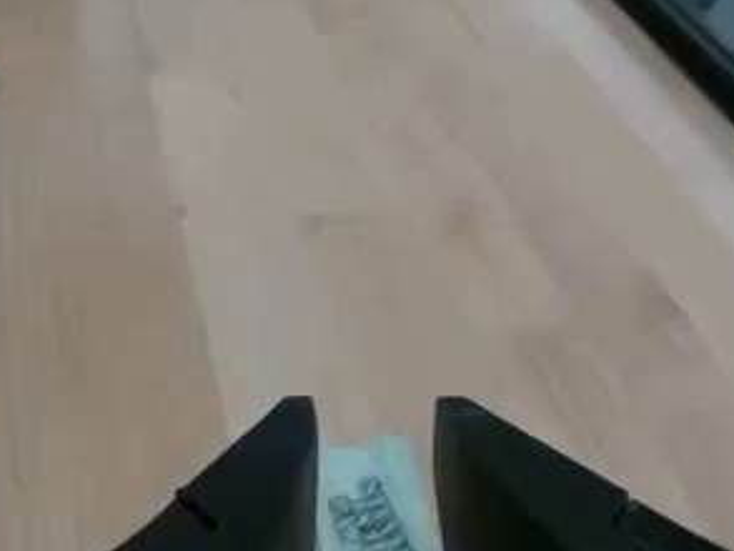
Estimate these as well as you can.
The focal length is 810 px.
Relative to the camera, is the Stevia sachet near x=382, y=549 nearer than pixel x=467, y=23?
yes

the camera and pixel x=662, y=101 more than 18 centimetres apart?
yes

